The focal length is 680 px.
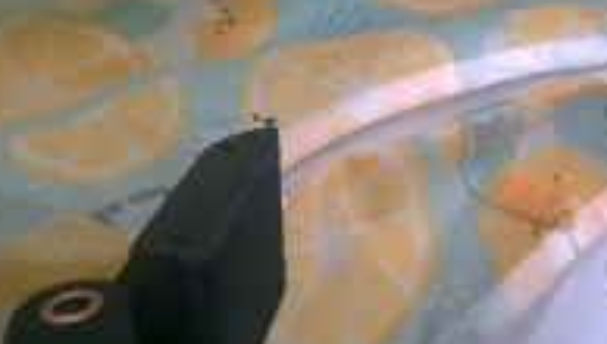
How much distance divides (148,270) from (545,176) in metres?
0.10

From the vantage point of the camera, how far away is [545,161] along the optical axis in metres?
0.15

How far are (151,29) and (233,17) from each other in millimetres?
19

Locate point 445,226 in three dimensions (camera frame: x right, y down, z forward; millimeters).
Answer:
(29, 11, 135)

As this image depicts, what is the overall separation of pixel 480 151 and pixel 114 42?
8.7cm

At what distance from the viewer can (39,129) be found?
139 millimetres

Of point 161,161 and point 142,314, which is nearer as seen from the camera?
point 142,314

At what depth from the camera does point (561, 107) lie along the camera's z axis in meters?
0.15

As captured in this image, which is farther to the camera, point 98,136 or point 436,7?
point 436,7

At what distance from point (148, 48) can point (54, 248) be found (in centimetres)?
5.9

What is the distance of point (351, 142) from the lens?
151 mm

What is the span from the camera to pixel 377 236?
0.13 m

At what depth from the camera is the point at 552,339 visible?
0.13m

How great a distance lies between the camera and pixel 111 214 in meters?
0.12

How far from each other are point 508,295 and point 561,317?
0.56 inches

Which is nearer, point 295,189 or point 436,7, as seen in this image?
point 295,189

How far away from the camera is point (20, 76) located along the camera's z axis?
0.15m

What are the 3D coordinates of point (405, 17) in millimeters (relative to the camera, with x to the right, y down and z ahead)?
(26, -39, 169)

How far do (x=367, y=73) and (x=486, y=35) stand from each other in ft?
0.10

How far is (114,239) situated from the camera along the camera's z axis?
0.389ft

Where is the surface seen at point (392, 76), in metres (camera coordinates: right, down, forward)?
(0.022, -0.023, 0.160)

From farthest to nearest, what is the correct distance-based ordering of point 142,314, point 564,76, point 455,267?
point 564,76 → point 455,267 → point 142,314

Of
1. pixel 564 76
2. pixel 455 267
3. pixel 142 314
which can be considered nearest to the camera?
pixel 142 314
